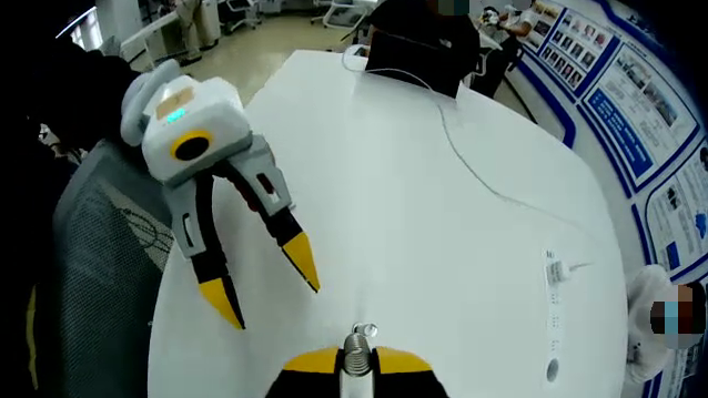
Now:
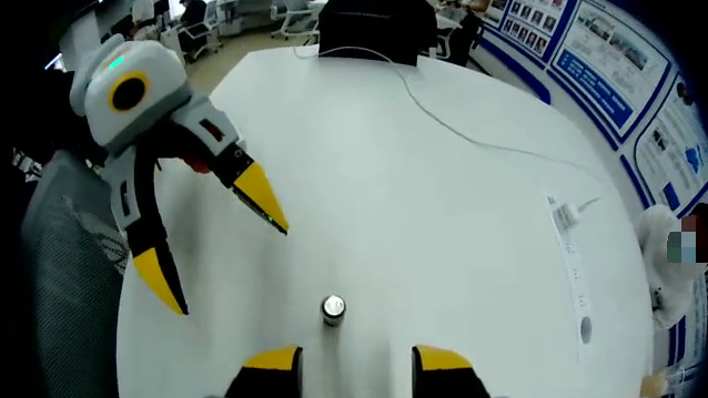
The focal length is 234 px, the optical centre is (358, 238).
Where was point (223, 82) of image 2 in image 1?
[267, 84]
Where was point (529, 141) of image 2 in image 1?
[543, 192]
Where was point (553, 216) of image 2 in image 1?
[546, 269]
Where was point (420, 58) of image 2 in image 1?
[459, 91]
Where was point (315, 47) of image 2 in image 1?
[362, 60]
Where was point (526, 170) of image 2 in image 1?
[533, 222]
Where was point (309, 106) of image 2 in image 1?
[352, 132]
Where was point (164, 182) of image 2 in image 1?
hidden
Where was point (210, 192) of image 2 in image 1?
hidden
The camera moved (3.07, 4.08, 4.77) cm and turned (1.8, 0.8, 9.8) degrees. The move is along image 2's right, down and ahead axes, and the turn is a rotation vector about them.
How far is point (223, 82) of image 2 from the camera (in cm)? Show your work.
Match in image 1: (267, 84)
Lens distortion: too large to triangulate
Depth by eye ≈ 34.0 cm
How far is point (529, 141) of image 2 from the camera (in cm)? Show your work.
Match in image 1: (543, 192)
Lens distortion: too large to triangulate
Depth by eye ≈ 35.3 cm
